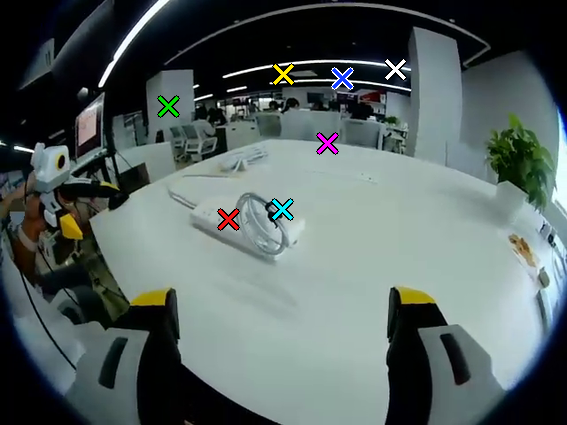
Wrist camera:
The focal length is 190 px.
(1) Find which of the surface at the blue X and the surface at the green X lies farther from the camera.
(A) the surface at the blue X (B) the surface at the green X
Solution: A
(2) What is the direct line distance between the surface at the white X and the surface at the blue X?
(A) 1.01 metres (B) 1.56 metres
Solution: B
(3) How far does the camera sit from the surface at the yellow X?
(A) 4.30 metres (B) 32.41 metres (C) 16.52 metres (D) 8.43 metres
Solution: A
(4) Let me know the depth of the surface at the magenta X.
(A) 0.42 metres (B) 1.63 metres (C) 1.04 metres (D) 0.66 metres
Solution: C
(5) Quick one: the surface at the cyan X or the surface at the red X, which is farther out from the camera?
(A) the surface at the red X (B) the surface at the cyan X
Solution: B
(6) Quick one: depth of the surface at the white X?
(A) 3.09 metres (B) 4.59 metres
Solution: A
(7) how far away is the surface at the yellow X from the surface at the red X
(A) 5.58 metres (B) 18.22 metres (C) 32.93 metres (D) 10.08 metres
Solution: A
